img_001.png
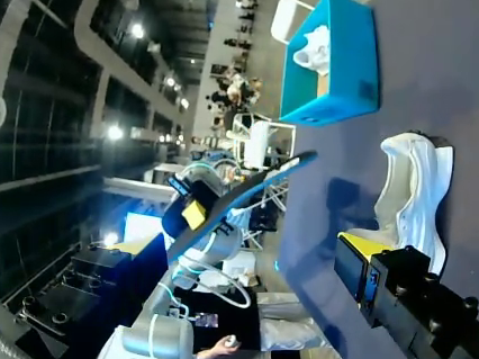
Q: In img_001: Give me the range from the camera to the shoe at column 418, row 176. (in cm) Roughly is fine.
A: 26
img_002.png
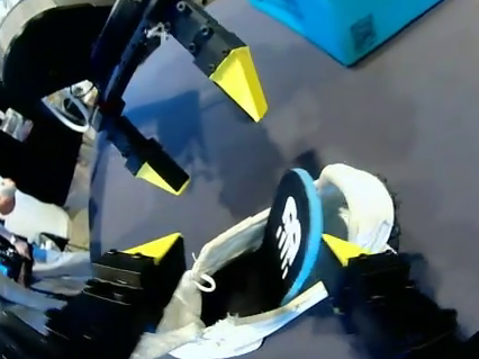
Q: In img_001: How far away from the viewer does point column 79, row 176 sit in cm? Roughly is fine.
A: 513
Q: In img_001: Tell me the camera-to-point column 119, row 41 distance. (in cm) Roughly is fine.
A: 517
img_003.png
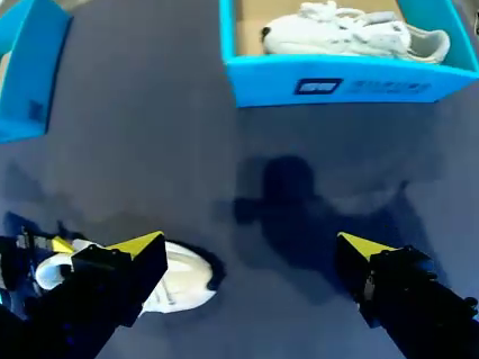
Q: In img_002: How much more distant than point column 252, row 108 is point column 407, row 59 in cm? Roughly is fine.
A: 10
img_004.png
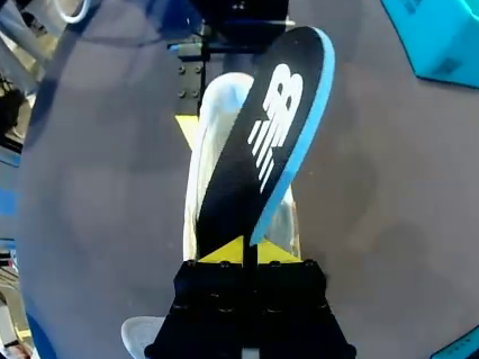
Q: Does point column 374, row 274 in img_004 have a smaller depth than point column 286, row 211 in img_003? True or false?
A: True
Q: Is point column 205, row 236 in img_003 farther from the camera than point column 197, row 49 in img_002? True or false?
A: True
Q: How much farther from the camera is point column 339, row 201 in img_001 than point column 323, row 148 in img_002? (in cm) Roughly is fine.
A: 38
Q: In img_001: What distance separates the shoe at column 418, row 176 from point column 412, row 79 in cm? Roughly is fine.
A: 23
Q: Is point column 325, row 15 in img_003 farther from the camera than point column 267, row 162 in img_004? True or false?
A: True
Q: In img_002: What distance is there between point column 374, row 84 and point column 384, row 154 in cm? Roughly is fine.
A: 10
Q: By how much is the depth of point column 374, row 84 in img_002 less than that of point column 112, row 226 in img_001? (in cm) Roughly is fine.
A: 620
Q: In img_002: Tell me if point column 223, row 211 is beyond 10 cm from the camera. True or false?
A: True
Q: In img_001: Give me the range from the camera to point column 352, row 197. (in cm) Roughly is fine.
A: 56
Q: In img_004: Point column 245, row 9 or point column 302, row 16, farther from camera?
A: point column 302, row 16
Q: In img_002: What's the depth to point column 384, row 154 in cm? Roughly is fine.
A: 21
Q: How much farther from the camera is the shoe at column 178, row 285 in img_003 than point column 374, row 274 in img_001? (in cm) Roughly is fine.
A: 20
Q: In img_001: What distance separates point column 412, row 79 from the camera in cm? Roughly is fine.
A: 35
